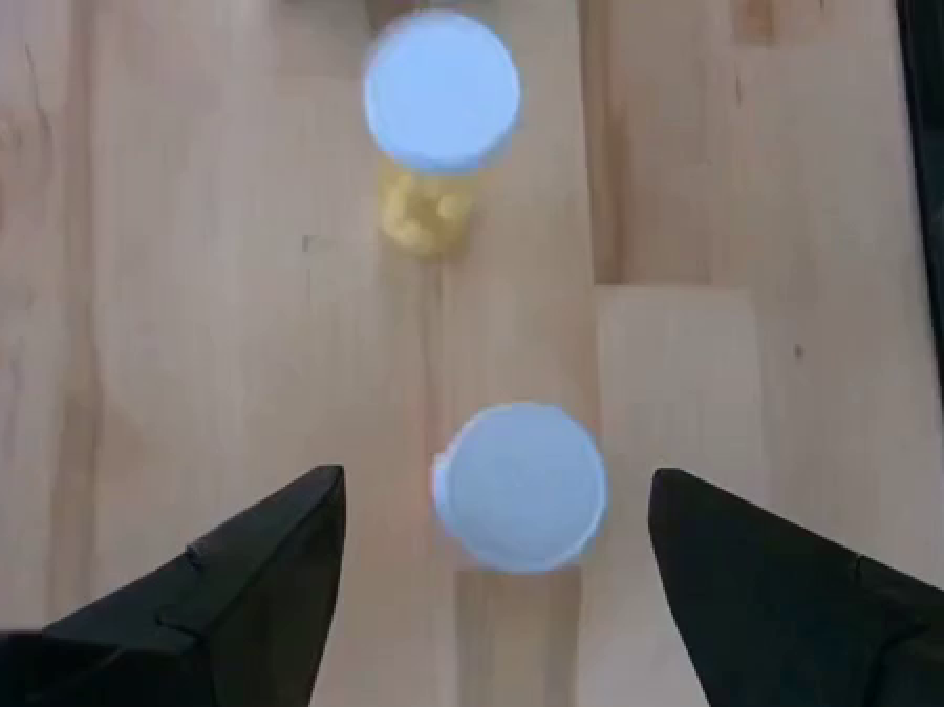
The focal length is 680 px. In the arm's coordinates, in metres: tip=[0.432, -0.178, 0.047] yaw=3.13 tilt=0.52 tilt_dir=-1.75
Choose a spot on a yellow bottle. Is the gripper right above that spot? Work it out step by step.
Yellow bottle: at (441, 95)
Where the gripper would land: (511, 501)
Gap right in the picture ~ -0.012 m
Gap up in the picture ~ 0.067 m
Picture right, in the arm's axes = (cos(yaw), sin(yaw)) = (cos(3.13), sin(3.13)) = (-1.000, 0.012)
Picture up, in the arm's axes = (-sin(yaw), cos(yaw)) = (-0.012, -1.000)
Move = gap right * picture right + gap up * picture up = -0.012 * (-1.000, 0.012) + 0.067 * (-0.012, -1.000) = (0.011, -0.067) m
Goal = tip + move = (0.432, -0.178) + (0.011, -0.067) = (0.443, -0.245) m
Length of the move = sqrt(0.011**2 + (-0.067)**2) = 0.068 m
Lined up (within 0.02 m)? 0.068 >= 0.02, so no
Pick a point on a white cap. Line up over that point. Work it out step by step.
White cap: at (519, 487)
Where the gripper would land: (511, 501)
Gap right in the picture ~ 0.001 m
Gap up in the picture ~ 0.002 m
Picture right, in the arm's axes = (cos(yaw), sin(yaw)) = (cos(3.13), sin(3.13)) = (-1.000, 0.012)
Picture up, in the arm's axes = (-sin(yaw), cos(yaw)) = (-0.012, -1.000)
Move = gap right * picture right + gap up * picture up = 0.001 * (-1.000, 0.012) + 0.002 * (-0.012, -1.000) = (-0.001, -0.002) m
Goal = tip + move = (0.432, -0.178) + (-0.001, -0.002) = (0.431, -0.180) m
Length of the move = sqrt((-0.001)**2 + (-0.002)**2) = 0.002 m
Lined up already (within 0.02 m)? 0.002 < 0.02, so yes
